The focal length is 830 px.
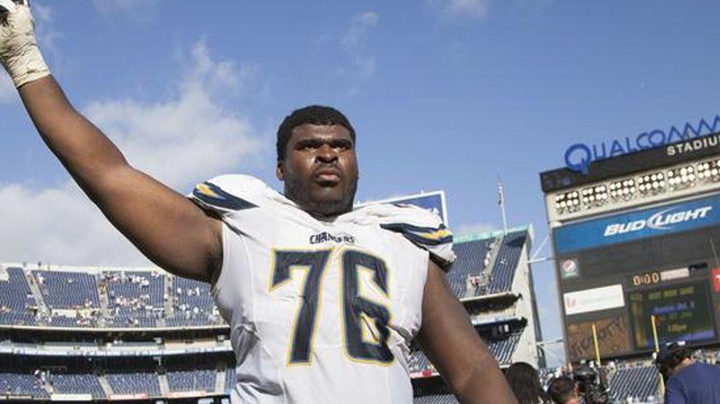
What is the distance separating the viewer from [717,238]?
115ft

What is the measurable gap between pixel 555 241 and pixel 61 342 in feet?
97.5

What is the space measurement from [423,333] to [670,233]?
35.7 m

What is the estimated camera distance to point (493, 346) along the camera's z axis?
4832 cm

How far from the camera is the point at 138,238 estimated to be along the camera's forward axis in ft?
7.63

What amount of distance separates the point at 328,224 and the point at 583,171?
3856 cm

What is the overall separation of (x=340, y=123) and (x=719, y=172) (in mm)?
37162

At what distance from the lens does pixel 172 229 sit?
2.36 m

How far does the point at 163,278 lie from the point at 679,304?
34.9 meters

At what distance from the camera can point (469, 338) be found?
275 cm

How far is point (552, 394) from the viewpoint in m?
7.58

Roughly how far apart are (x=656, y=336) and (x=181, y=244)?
35.1 meters

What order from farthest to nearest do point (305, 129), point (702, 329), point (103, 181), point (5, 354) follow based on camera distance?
1. point (5, 354)
2. point (702, 329)
3. point (305, 129)
4. point (103, 181)

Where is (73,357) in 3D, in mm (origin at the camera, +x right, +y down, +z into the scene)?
(-17292, 9391, 49315)

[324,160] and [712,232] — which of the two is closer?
[324,160]

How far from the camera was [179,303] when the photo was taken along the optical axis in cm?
5381

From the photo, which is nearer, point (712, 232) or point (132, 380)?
point (712, 232)

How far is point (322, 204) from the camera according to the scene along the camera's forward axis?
260 centimetres

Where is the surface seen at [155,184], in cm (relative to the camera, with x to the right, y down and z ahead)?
(-59, -5, 238)

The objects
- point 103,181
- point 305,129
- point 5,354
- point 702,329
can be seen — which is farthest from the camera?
point 5,354

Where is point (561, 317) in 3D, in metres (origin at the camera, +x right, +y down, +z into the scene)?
(8.92, 5.10, 37.02)

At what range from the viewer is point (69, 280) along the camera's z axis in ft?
177

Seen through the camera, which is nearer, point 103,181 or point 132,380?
point 103,181
